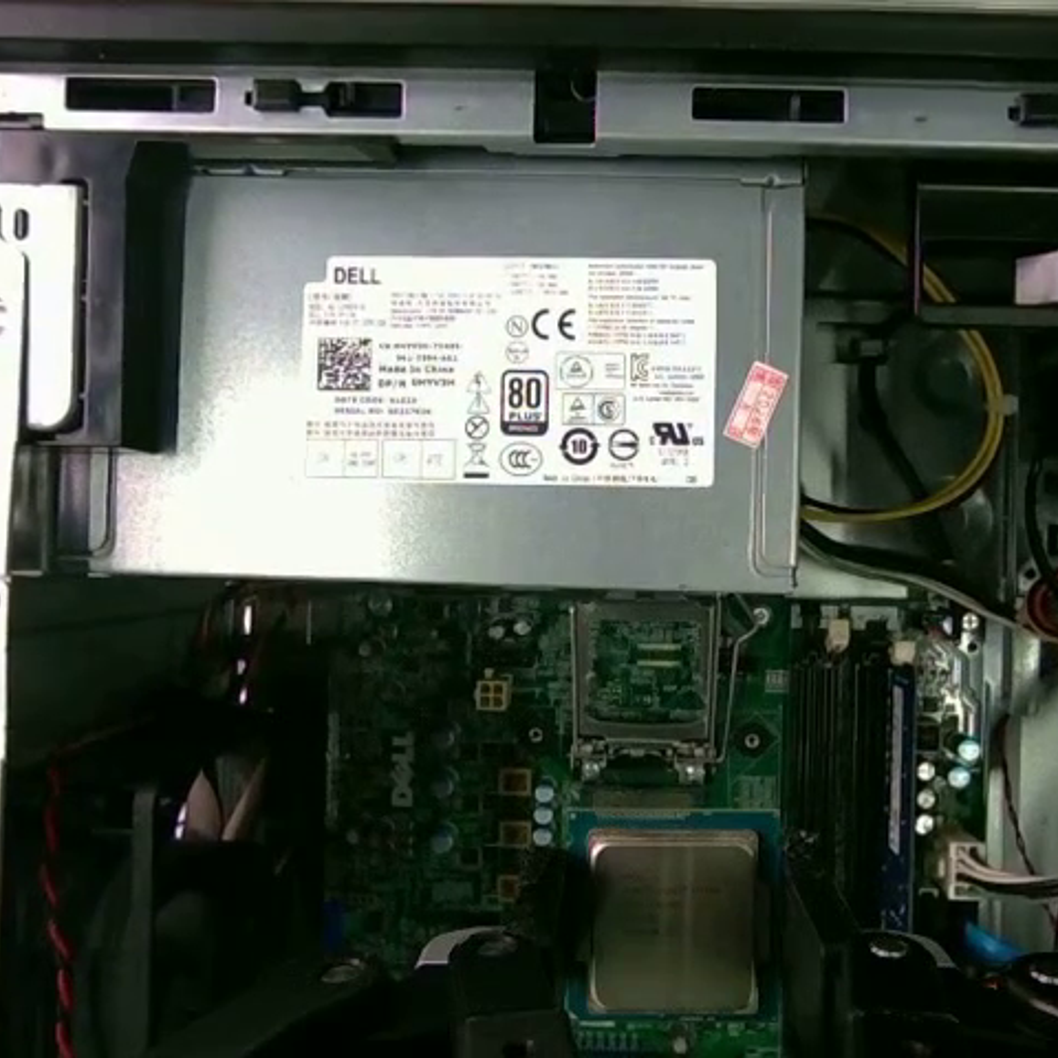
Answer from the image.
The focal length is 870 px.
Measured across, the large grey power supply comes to 78 mm.
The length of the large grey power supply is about 115 mm.
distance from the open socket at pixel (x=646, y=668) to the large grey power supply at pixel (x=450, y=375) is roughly 164 mm
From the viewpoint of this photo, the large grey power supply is 163 mm away.
